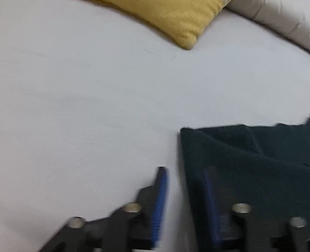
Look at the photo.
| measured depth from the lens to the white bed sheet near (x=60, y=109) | 6.8 inches |
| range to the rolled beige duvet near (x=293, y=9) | 15.8 inches |
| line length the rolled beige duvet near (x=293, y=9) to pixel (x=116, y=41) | 22.1 inches |
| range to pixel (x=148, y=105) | 7.7 inches |
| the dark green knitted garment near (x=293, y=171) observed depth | 5.8 inches |
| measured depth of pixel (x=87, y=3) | 13.2 inches |
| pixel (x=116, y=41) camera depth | 10.1 inches |
